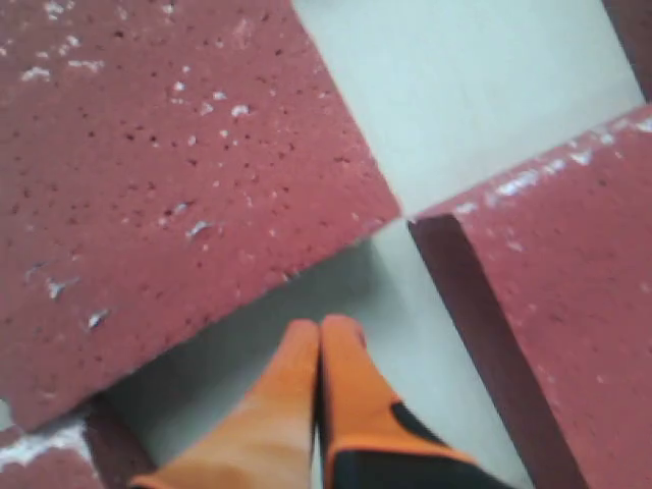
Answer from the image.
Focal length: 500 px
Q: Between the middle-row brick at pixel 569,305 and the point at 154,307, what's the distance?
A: Roughly 0.12 meters in a straight line.
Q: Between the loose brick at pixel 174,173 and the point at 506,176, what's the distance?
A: Roughly 0.11 meters in a straight line.
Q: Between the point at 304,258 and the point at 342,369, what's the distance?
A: Roughly 0.06 meters in a straight line.
